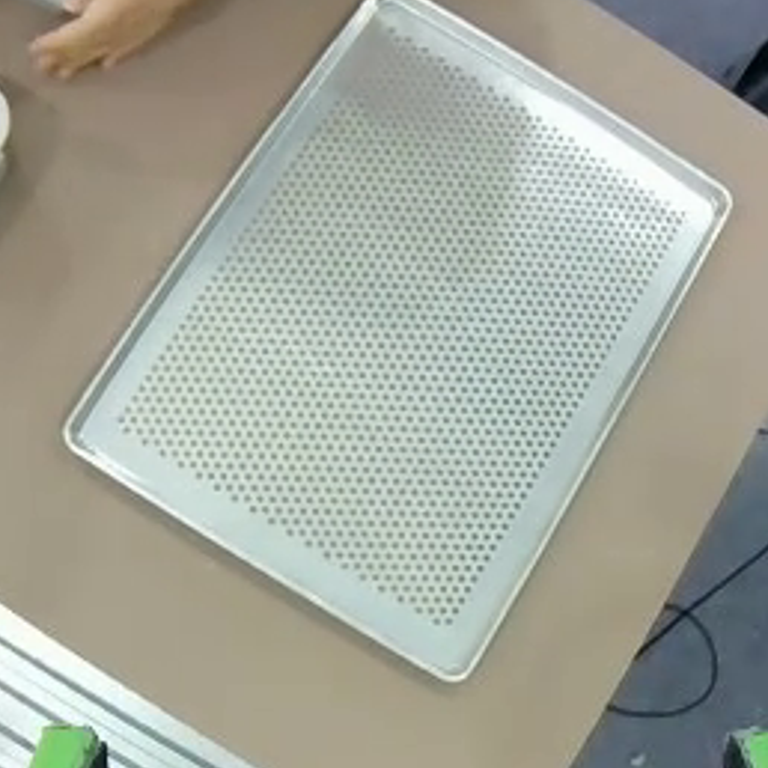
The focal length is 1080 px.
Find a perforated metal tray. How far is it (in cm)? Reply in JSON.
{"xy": [415, 322], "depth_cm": 72.2}
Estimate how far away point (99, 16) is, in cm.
63.8
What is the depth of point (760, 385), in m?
0.75
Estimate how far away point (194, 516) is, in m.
0.69
